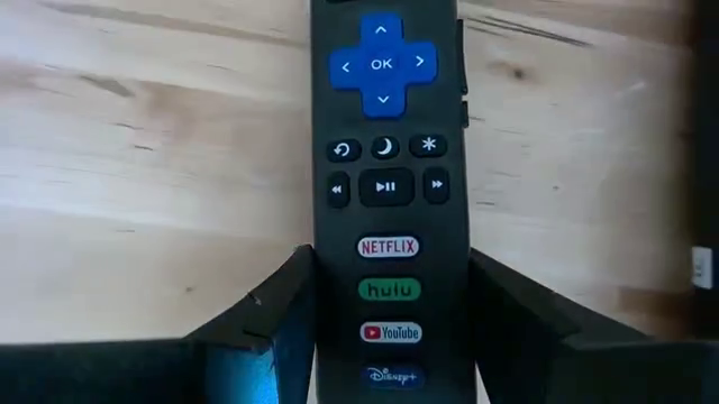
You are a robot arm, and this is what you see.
(1) The point at (688, 196) is how far from the camera?
Options: 3.4 centimetres | 8.3 centimetres | 13.0 centimetres | 5.4 centimetres
Solution: 13.0 centimetres
(2) What's the camera depth reading for the point at (19, 56)?
Options: 32.6 centimetres | 11.2 centimetres | 19.1 centimetres
Solution: 11.2 centimetres
(3) Range to the point at (78, 71)?
Options: 5.4 centimetres | 11.3 centimetres
Solution: 11.3 centimetres
(4) Which is closer to where the photo was taken from, the point at (219, 97) or the point at (540, 331)?
Options: the point at (540, 331) | the point at (219, 97)
Solution: the point at (540, 331)
(5) Report the depth value at the point at (326, 209).
Options: 2.0 centimetres | 3.3 centimetres | 5.5 centimetres | 9.2 centimetres
Solution: 9.2 centimetres
(6) How far is the point at (540, 331) from the point at (78, 71)?
Options: 27.0 centimetres | 14.4 centimetres
Solution: 14.4 centimetres
(7) Please tell me the depth of the point at (187, 260) as seen from the camera.
Options: 6.2 centimetres | 11.6 centimetres
Solution: 11.6 centimetres
